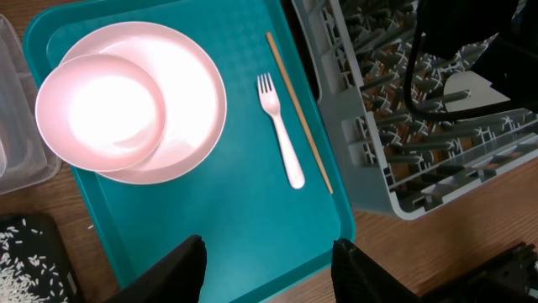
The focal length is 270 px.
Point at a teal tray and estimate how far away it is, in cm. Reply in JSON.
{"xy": [267, 225], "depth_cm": 36.8}
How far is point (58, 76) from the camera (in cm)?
26.9
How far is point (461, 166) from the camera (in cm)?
39.8
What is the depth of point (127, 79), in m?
0.309
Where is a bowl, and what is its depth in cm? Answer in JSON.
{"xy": [102, 108], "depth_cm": 30.9}
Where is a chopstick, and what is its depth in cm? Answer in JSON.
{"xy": [267, 34], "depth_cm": 37.1}
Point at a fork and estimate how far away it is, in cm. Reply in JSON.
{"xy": [270, 101], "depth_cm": 36.6}
